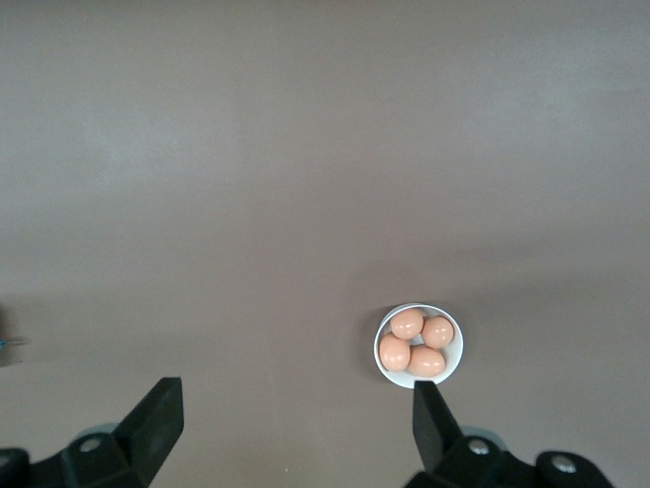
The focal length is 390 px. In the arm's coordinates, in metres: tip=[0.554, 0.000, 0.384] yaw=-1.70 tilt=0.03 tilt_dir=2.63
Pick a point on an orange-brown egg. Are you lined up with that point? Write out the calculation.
Orange-brown egg: at (428, 361)
Going straight down, the gripper lands at: (319, 249)
Gap right in the image ≈ 0.141 m
Gap up in the image ≈ -0.145 m
Image right, in the arm's axes = (cos(yaw), sin(yaw)) = (cos(-1.70), sin(-1.70)) = (-0.129, -0.992)
Image up, in the arm's axes = (-sin(yaw), cos(yaw)) = (0.992, -0.129)
Move = gap right * image right + gap up * image up = 0.141 * (-0.129, -0.992) + (-0.145) * (0.992, -0.129) = (-0.162, -0.121) m
Target = tip + move = (0.554, 0.000) + (-0.162, -0.121) = (0.392, -0.121) m
Length of the move = sqrt((-0.162)^2 + (-0.121)^2) = 0.202 m
Lined up (within 0.02 m)? 0.202 >= 0.02, so no
